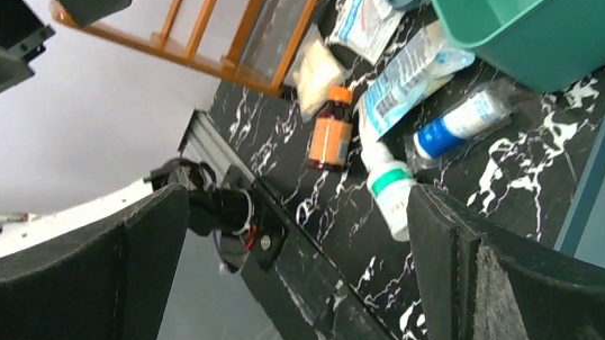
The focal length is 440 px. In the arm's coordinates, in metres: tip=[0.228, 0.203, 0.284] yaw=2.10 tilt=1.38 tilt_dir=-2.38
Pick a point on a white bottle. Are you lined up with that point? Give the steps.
White bottle: pixel (391, 181)
Going straight down, the gripper lands at: (589, 256)
Gap right in the picture ≈ -0.140 m
Gap up in the picture ≈ 0.081 m
Picture right, in the arm's axes = (cos(yaw), sin(yaw)) = (cos(2.10), sin(2.10)) = (-0.505, 0.863)
Picture up, in the arm's axes = (-sin(yaw), cos(yaw)) = (-0.863, -0.505)
Move = gap right × picture right + gap up × picture up = -0.140 × (-0.505, 0.863) + 0.081 × (-0.863, -0.505) = (0.001, -0.162) m
Target = tip + move = (0.228, 0.203) + (0.001, -0.162) = (0.229, 0.041) m
Length of the move = √(0.001² + (-0.162)²) = 0.162 m
Lined up (within 0.02 m)? 0.162 ≥ 0.02, so no
